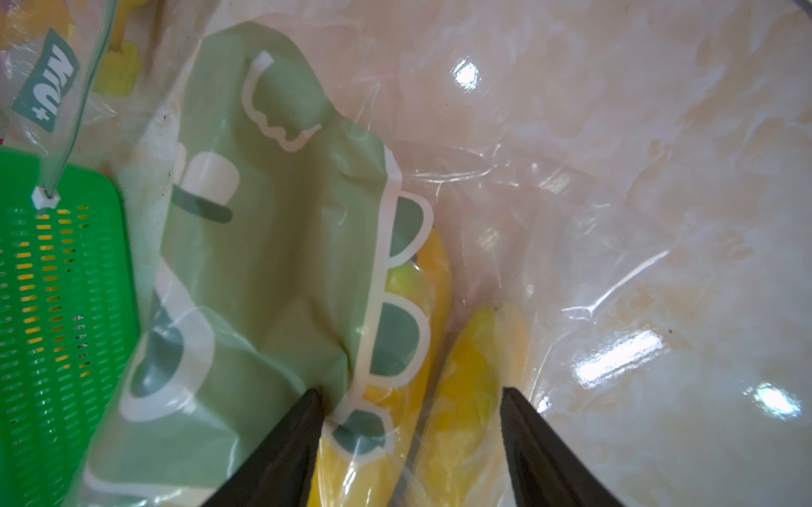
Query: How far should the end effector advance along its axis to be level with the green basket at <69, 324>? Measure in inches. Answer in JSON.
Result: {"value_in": 4.4}
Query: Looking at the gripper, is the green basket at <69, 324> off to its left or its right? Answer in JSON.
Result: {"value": "left"}
